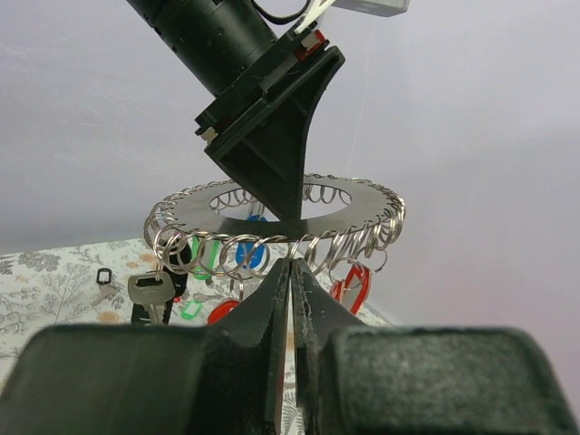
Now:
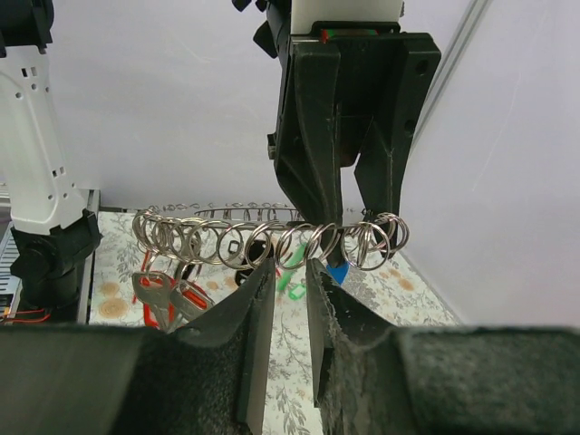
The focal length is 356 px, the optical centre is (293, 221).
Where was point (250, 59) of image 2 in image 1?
[81, 50]
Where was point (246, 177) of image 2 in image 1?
[105, 192]
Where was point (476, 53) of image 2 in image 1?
hidden
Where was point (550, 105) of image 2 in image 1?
[398, 81]
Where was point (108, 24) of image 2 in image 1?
out of view
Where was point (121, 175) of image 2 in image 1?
out of view
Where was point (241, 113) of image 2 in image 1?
[83, 117]
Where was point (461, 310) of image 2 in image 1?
hidden
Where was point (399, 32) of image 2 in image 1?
moved
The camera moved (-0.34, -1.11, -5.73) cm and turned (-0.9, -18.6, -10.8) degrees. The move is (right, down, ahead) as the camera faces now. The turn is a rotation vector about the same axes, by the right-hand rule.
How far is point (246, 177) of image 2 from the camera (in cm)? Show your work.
Match in image 1: (105, 192)
Lens distortion: small
Without the rotation = (105, 192) rotated by (0.9, 18.6, 10.8) degrees = (242, 169)
Parallax in y = 169 - 177 = -8 px, too small to triangulate
Depth ≈ 85.3 cm
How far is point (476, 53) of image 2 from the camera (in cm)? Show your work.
Match in image 1: hidden, so can't triangulate
Depth ≈ 78.9 cm
